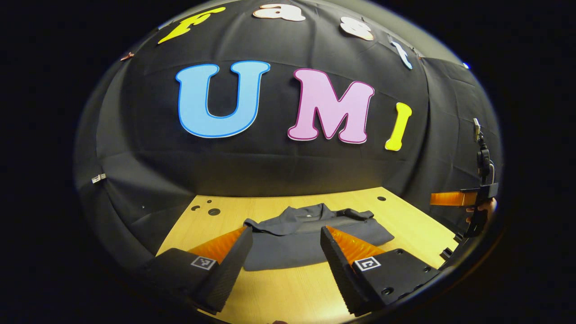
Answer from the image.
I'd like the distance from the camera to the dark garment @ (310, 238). Around 40 centimetres
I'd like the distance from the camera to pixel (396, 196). Around 66 centimetres
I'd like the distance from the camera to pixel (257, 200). Around 64 centimetres
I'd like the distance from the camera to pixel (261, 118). Around 46 centimetres
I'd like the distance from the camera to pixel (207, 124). Around 42 centimetres
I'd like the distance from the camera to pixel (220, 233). Around 41 centimetres
